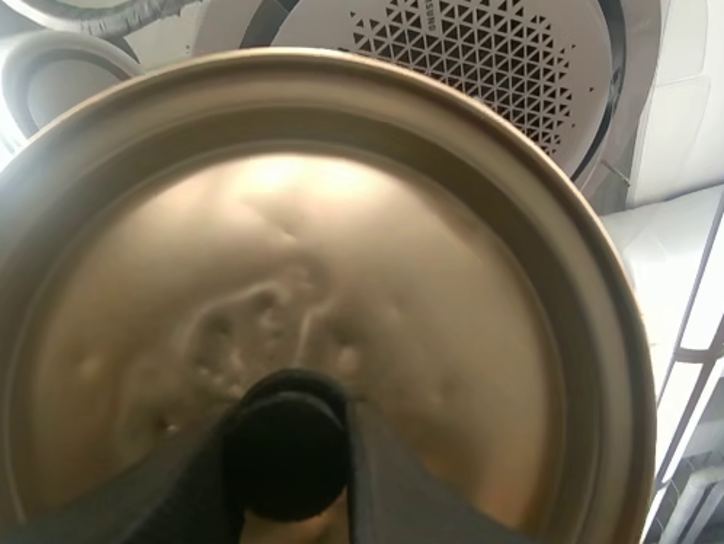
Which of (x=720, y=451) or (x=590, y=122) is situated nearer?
(x=590, y=122)

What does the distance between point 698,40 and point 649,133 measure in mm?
334

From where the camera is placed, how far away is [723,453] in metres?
3.969

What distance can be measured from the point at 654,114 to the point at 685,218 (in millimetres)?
492

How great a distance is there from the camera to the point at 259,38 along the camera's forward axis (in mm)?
1002

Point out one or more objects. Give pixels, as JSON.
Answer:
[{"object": "lid", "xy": [431, 301]}]

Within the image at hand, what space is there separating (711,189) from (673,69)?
2.293 feet

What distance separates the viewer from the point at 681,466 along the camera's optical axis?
13.239 feet

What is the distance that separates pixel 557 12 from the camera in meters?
1.044

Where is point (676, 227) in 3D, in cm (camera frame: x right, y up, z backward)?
(118.1, 16.7, -213.1)

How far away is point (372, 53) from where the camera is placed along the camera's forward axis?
103.3 cm

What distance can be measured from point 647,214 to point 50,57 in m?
2.059

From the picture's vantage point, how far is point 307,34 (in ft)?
3.259

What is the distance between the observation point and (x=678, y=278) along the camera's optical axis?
2020 millimetres

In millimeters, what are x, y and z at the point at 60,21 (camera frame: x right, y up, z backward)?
(-612, 509, -1137)

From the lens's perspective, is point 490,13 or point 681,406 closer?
point 490,13

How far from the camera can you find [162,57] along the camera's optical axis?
1.202 metres

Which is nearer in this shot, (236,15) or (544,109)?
(236,15)
